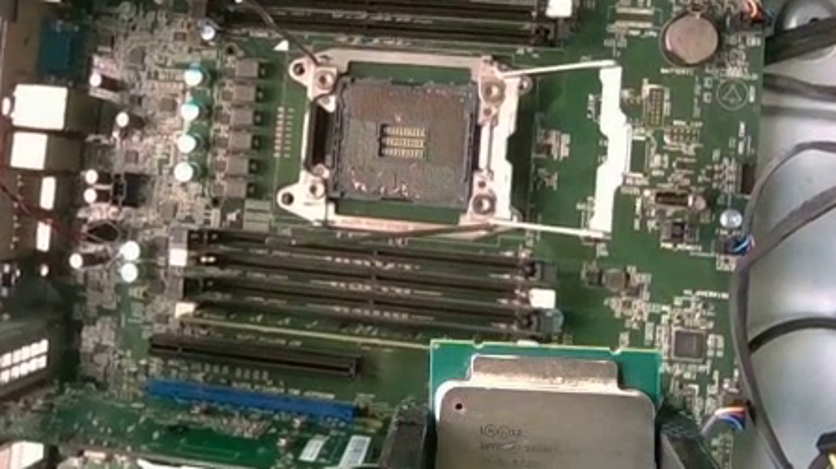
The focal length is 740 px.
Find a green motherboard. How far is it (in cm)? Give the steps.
Location: (389, 142)
Endpoints: (78, 212), (745, 237)
Size in the image = sqrt((745 - 78)**2 + (237 - 212)**2) = 667 px
Real size ~ 28.1 cm
Distance = focal length * real size / size in the image = 740 * 28.1 / 667 = 31.2 cm
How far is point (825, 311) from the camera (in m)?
0.298
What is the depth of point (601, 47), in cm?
30.6
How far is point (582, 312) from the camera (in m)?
0.301
